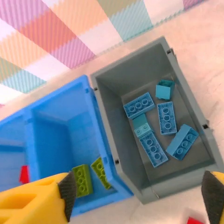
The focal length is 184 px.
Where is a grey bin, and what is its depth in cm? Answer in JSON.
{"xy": [128, 79], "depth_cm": 38.2}
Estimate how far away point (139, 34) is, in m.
0.486
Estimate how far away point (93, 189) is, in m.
0.406
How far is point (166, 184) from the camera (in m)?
0.304
